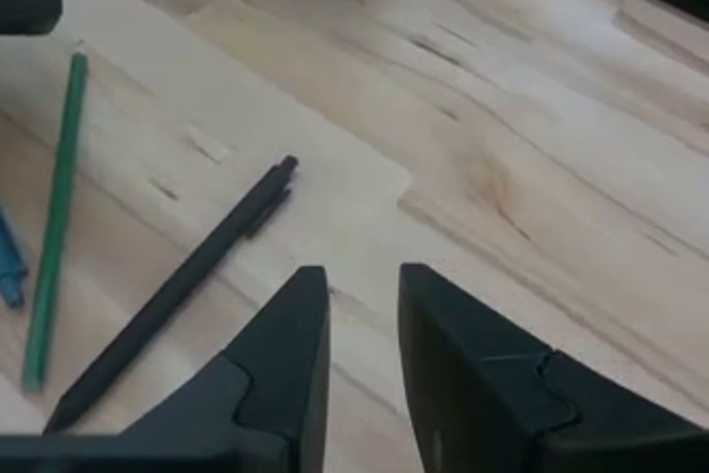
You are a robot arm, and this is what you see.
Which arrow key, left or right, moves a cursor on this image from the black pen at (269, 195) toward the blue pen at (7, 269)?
left
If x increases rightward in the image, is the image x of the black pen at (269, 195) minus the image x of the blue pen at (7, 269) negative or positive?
positive
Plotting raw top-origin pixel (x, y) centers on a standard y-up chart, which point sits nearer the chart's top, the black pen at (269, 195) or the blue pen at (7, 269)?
the blue pen
